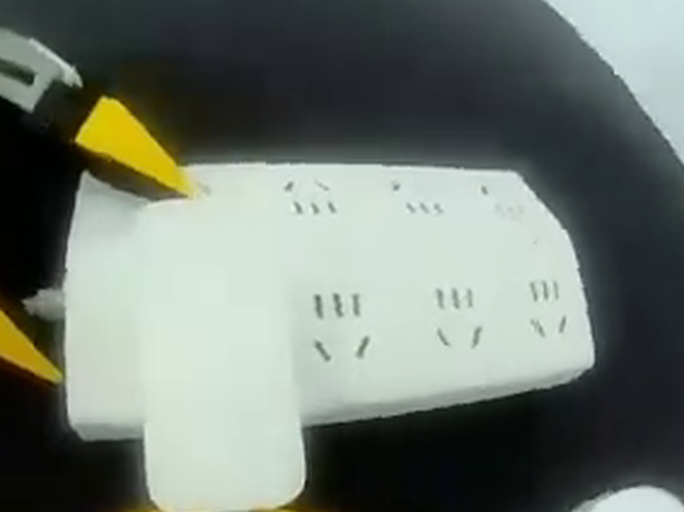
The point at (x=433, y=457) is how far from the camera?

Approximately 185 mm.

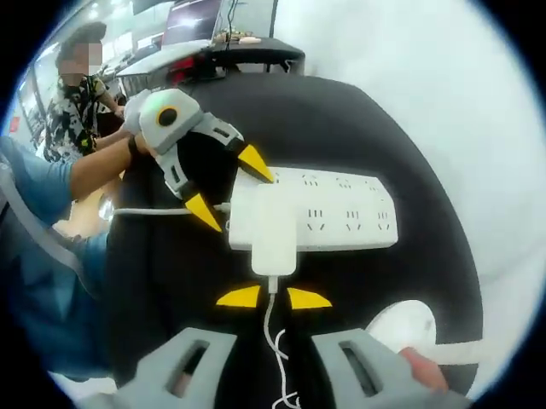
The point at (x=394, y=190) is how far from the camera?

Approximately 260 mm.

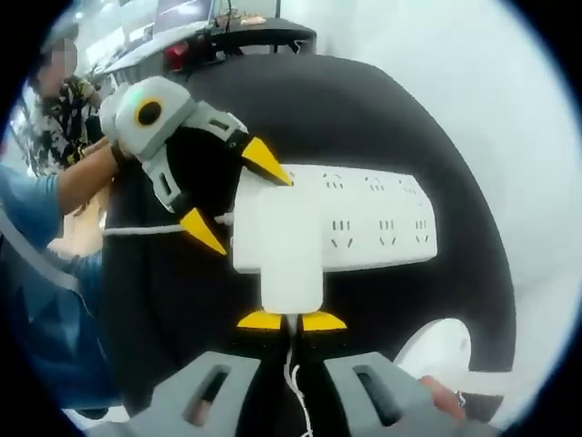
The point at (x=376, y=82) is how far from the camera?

Approximately 382 mm.

